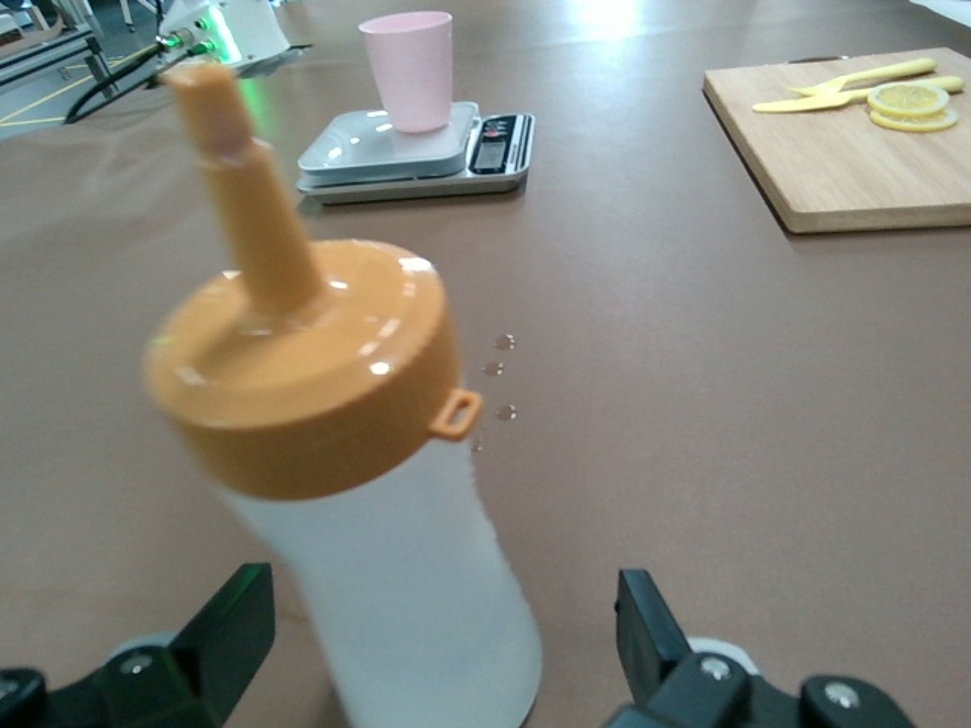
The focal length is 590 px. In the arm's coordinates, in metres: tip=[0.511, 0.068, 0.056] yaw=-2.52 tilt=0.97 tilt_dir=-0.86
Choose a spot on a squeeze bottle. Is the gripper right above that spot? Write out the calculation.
Squeeze bottle: pixel (366, 502)
Where the gripper would land: (450, 580)
Gap right in the image: about -0.001 m
Gap up in the image: about -0.024 m (measured parallel to the ground, though from here the point appears above the landing spot)
Image right, in the arm's axes = (cos(yaw), sin(yaw)) = (cos(-2.52), sin(-2.52)) = (-0.813, -0.582)
Image up, in the arm's axes = (-sin(yaw), cos(yaw)) = (0.582, -0.813)
Move = gap right * image right + gap up * image up = -0.001 * (-0.813, -0.582) + (-0.024) * (0.582, -0.813) = (-0.013, 0.020) m
Target = tip + move = (0.511, 0.068) + (-0.013, 0.020) = (0.498, 0.088) m
Distance to move = sqrt((-0.013)^2 + 0.020^2) = 0.024 m
Lined up (within 0.02 m)? 0.024 >= 0.02, so no
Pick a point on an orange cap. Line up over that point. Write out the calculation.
Orange cap: pixel (305, 372)
Where the gripper would land: (450, 580)
Gap right in the image: about -0.004 m
Gap up in the image: about -0.018 m (measured parallel to the ground, though from here the point appears above the landing spot)
Image right, in the arm's axes = (cos(yaw), sin(yaw)) = (cos(-2.52), sin(-2.52)) = (-0.813, -0.582)
Image up, in the arm's axes = (-sin(yaw), cos(yaw)) = (0.582, -0.813)
Move = gap right * image right + gap up * image up = -0.004 * (-0.813, -0.582) + (-0.018) * (0.582, -0.813) = (-0.007, 0.017) m
Target = tip + move = (0.511, 0.068) + (-0.007, 0.017) = (0.504, 0.085) m
Distance to move = sqrt((-0.007)^2 + 0.017^2) = 0.018 m
Lined up before moving (within 0.02 m)? 0.018 < 0.02, so yes
